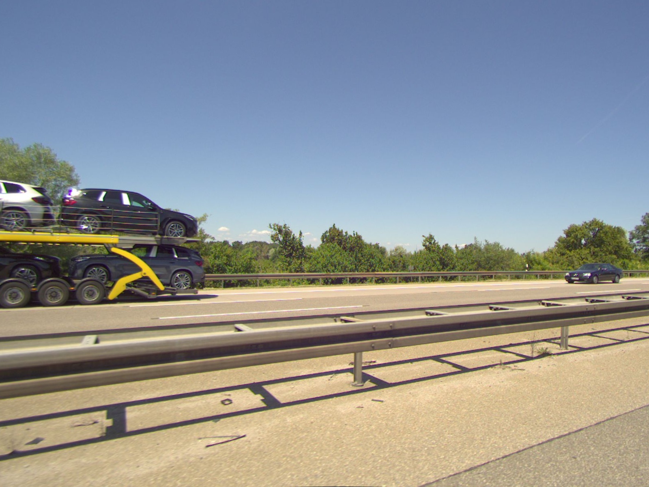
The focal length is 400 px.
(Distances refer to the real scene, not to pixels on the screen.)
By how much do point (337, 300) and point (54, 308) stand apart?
26.5ft

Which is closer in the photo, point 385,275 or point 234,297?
point 234,297

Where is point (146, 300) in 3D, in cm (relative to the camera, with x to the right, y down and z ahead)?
(-605, 185, 1385)

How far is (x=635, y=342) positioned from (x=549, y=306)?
7.58ft

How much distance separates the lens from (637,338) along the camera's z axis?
680 cm

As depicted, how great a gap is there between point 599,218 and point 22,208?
182 feet

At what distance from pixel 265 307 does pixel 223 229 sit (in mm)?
5425

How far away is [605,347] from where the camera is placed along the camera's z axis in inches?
243

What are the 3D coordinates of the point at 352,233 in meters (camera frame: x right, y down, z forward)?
(2.05, -0.70, 28.94)

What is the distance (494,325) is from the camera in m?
5.11

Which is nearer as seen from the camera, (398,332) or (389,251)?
(398,332)

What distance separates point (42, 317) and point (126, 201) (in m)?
5.63

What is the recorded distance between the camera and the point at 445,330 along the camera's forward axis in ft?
15.5

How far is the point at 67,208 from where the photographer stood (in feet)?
43.9

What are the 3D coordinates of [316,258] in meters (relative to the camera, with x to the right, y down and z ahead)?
(-0.54, 0.96, 27.08)

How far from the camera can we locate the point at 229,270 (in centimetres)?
1566

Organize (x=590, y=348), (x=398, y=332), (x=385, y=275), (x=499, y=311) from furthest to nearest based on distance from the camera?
(x=385, y=275) → (x=590, y=348) → (x=499, y=311) → (x=398, y=332)

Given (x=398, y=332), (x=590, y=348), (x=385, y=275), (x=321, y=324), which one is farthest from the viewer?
(x=385, y=275)

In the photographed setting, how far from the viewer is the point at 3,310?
36.1 feet

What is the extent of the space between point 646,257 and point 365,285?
52.0m

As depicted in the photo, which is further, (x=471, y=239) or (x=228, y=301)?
(x=471, y=239)

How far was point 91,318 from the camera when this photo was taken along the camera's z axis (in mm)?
9354

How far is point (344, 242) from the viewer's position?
2797 centimetres
